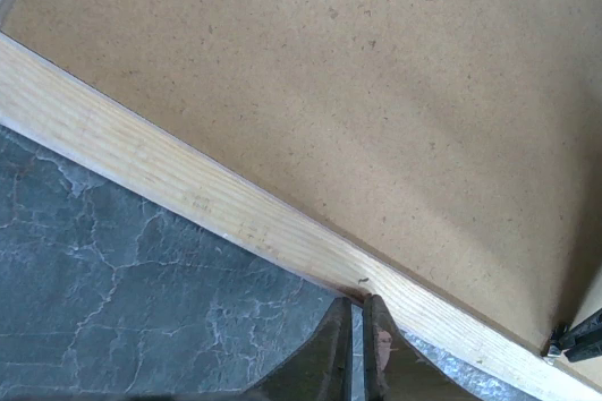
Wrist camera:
sideways move needed to align with the brown backing board located at 493,118, in cm? Answer: 4.5cm to the right
How much farther forward along the gripper's pointing direction is the brown backing board located at 493,118 than the fingertips, in cm? Answer: Around 5.2cm
